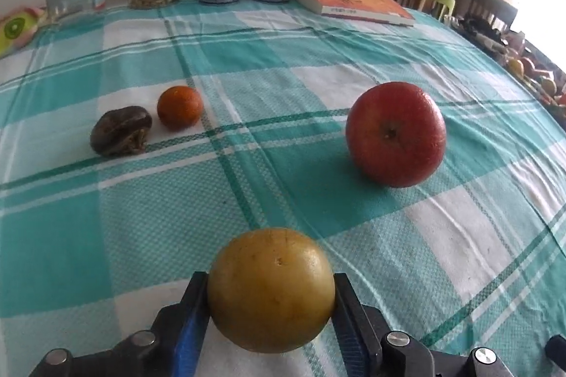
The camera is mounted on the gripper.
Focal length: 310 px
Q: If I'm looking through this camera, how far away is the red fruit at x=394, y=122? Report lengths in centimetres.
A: 16 centimetres.
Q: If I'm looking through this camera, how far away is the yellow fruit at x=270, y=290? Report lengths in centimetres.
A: 9 centimetres.
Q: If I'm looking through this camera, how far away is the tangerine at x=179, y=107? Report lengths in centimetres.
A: 19 centimetres.
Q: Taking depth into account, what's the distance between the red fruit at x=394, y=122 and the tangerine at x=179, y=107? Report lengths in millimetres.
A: 134 millimetres.
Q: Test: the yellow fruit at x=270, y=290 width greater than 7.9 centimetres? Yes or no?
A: No.
